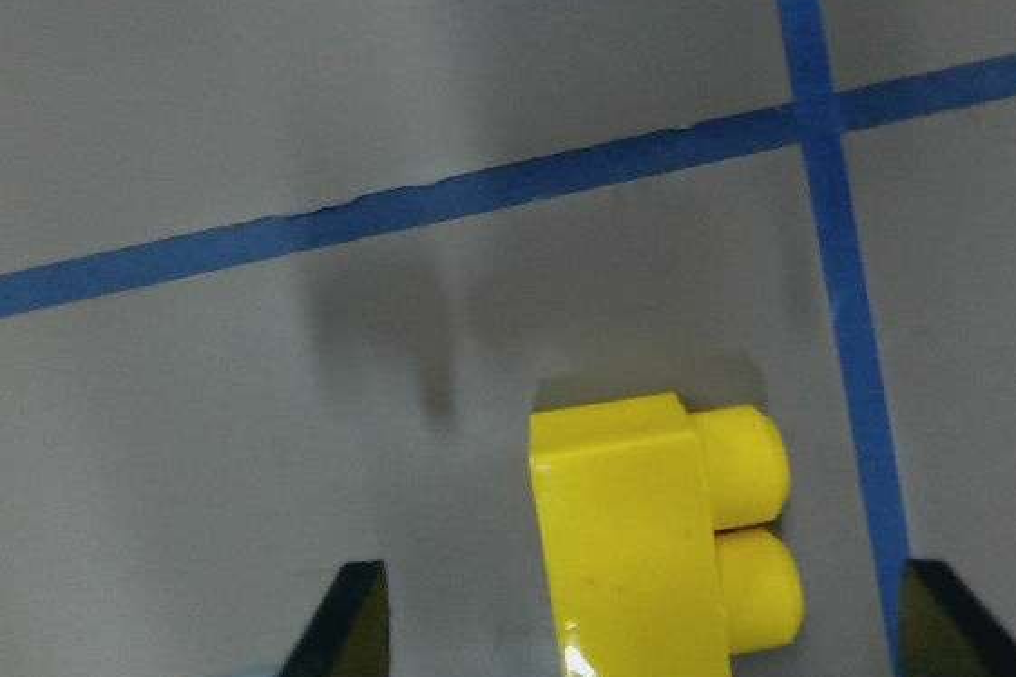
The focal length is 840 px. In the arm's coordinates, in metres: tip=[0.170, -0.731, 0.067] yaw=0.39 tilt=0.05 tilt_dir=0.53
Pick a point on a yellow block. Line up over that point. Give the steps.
Yellow block: at (638, 482)
Spot straight below the gripper: (635, 522)
Error right in the image ≈ 0.001 m
Error up in the image ≈ 0.009 m
Image right, in the arm's axes = (cos(yaw), sin(yaw)) = (cos(0.39), sin(0.39)) = (0.925, 0.380)
Image up, in the arm's axes = (-sin(yaw), cos(yaw)) = (-0.380, 0.925)
Move = error right · image right + error up · image up = 0.001 · (0.925, 0.380) + 0.009 · (-0.380, 0.925) = (-0.002, 0.009) m
Goal = tip + move = (0.170, -0.731) + (-0.002, 0.009) = (0.168, -0.722) m
Distance to move = √((-0.002)² + 0.009²) = 0.009 m
Lined up before the move (within 0.02 m)? 0.009 < 0.02, so yes
